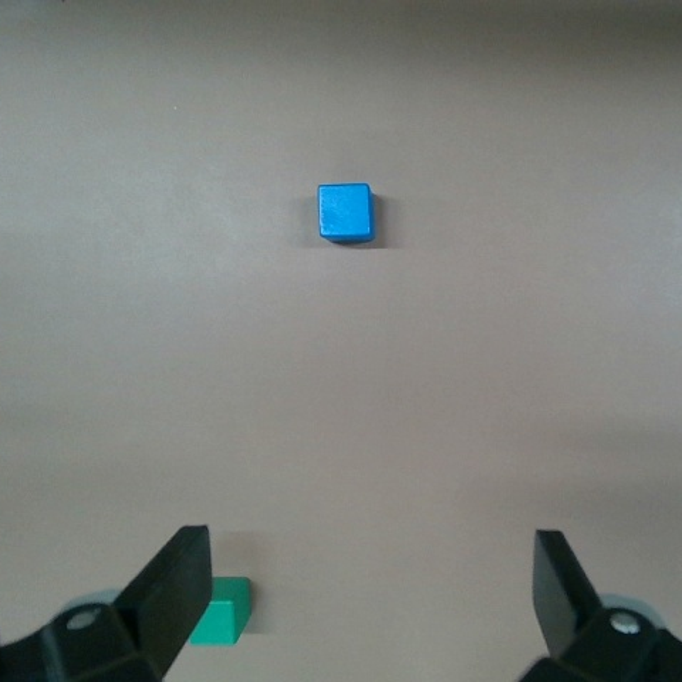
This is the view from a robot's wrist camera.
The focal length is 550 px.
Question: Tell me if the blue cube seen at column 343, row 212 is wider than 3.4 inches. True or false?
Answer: False

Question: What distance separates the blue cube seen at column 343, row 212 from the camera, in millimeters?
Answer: 517

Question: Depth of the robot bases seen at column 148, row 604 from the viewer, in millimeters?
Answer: 114

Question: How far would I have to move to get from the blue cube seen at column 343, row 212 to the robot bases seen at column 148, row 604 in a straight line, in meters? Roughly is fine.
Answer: 0.44

